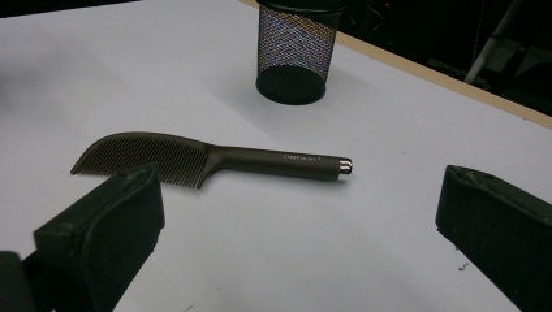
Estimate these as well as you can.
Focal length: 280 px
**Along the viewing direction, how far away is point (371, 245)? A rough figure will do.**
~19 cm.

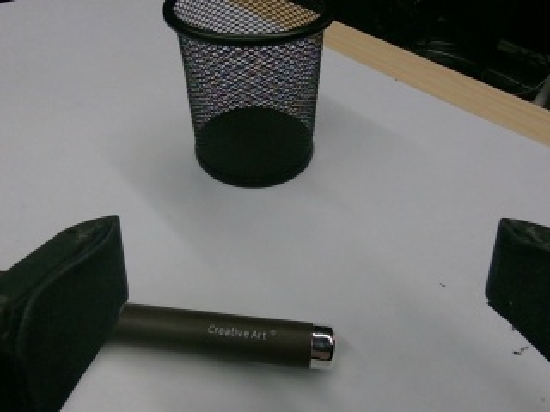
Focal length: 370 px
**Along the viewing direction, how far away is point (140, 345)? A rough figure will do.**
~17 cm.

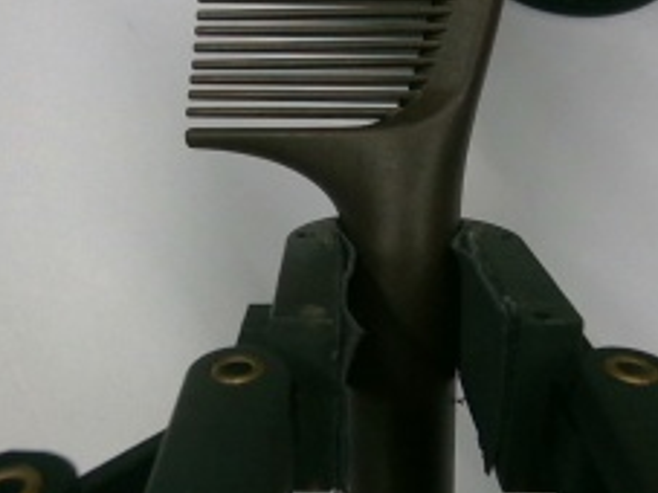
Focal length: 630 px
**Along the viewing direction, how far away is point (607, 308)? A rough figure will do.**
~16 cm.

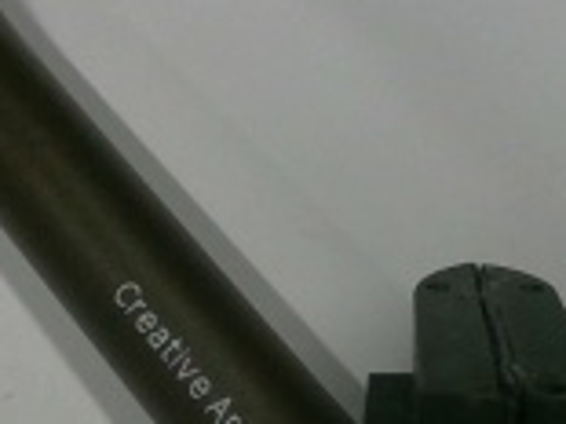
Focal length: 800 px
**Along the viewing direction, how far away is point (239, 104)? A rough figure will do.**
~13 cm.

